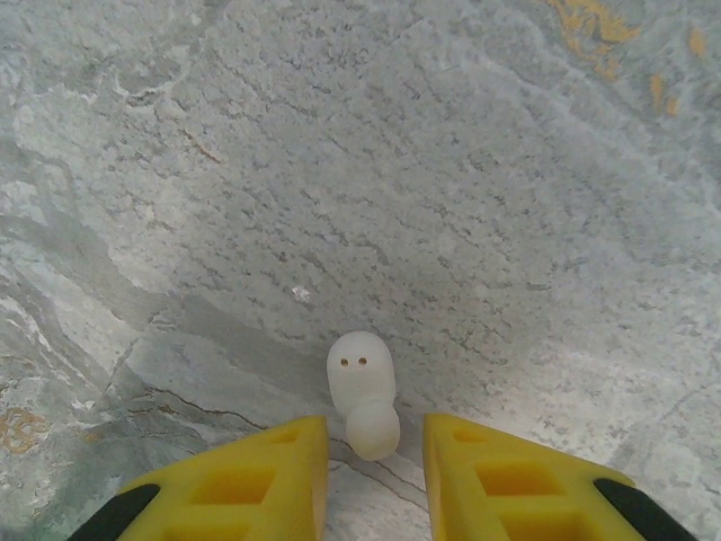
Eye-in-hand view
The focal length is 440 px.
The estimated width of the white plastic earbud at [362, 374] is 1.4 cm.
Along the camera's viewing axis, the white plastic earbud at [362, 374] is 9.5 cm out.
